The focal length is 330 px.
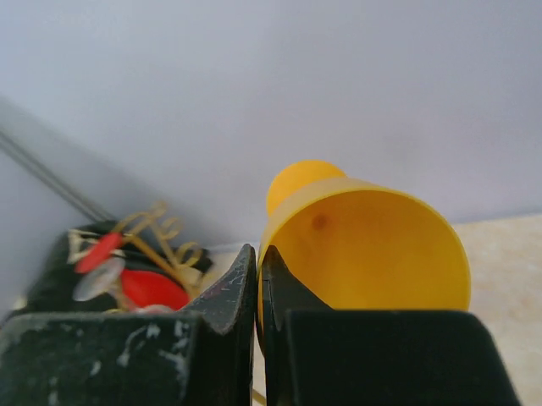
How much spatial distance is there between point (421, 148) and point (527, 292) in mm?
263

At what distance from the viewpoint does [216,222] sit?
0.839 meters

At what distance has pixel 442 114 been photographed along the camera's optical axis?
0.487 m

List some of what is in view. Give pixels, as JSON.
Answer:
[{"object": "yellow wine glass", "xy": [364, 245]}]

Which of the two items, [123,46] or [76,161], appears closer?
[123,46]

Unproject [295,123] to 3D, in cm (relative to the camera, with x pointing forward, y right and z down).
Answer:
(56.1, 4.1, -14.0)

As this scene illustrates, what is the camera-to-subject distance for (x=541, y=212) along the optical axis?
55.1 centimetres

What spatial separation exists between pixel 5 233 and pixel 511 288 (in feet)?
3.270

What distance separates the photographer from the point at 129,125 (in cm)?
66.2

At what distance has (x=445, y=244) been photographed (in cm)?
14.3

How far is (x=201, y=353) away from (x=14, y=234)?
0.932 metres

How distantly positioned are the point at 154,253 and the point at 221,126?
252 millimetres

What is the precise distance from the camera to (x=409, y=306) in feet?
0.498

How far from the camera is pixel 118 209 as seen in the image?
906mm

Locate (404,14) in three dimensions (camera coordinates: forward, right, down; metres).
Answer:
(0.409, 0.166, -0.238)

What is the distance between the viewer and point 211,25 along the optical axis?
475 mm

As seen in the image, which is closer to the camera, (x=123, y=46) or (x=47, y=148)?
(x=123, y=46)

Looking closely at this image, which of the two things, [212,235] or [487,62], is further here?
[212,235]
